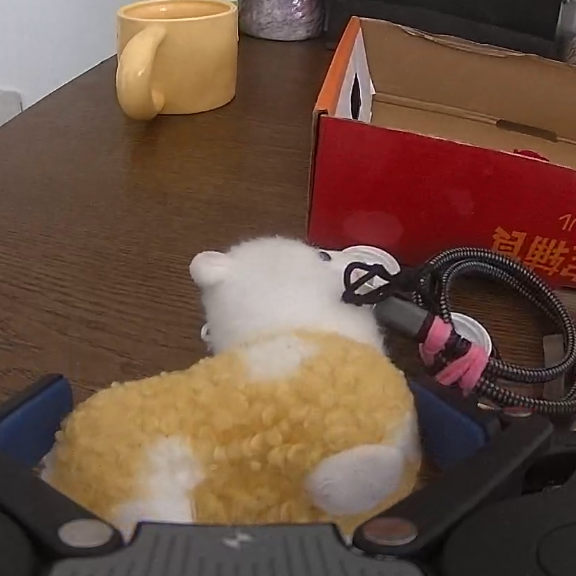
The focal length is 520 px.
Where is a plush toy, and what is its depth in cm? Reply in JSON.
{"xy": [294, 425], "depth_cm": 11.1}
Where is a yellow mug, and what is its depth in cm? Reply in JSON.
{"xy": [178, 47], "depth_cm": 34.9}
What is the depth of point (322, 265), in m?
0.169
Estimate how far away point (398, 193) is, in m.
0.221
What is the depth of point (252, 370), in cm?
12.3
